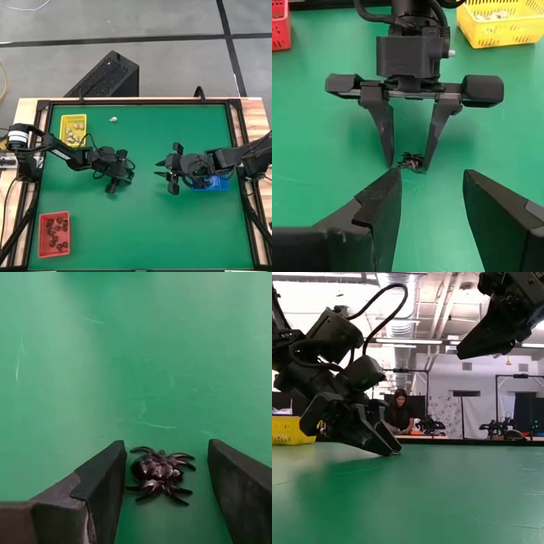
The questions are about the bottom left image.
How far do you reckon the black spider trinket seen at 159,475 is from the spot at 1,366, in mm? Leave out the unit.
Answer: 121
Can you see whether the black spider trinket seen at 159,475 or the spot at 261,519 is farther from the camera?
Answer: black spider trinket seen at 159,475
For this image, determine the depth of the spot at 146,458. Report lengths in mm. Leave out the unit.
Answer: 107
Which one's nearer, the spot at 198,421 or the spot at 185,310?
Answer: spot at 198,421
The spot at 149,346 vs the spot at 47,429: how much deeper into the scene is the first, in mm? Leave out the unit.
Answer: 24
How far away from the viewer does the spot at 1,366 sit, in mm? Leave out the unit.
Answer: 155
